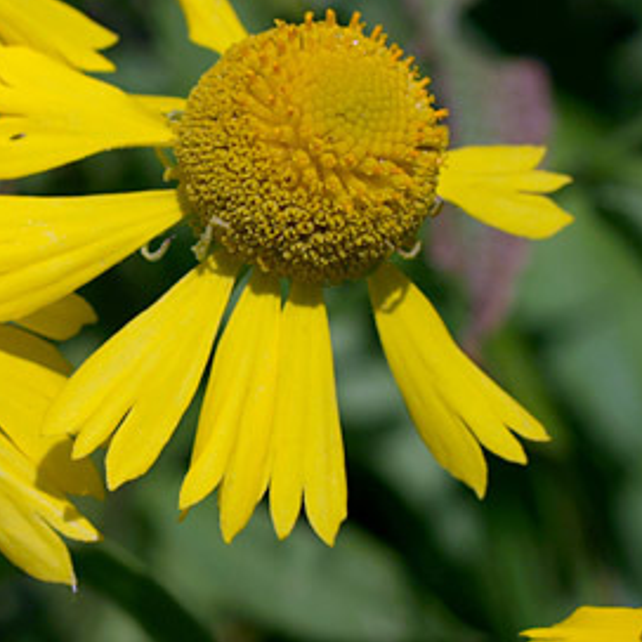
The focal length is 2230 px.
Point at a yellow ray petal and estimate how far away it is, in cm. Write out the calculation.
Location: (305, 421)
Edges: (303, 284), (324, 541)
Apparent size = √((324 - 303)² + (541 - 284)²) = 258 px
Actual size ≈ 1.3 cm
Distance = focal length × actual size / apparent size = 2230 × 1.3 / 258 = 11.2 cm
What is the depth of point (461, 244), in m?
0.131
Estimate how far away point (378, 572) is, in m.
0.144
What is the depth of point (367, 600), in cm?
14.2
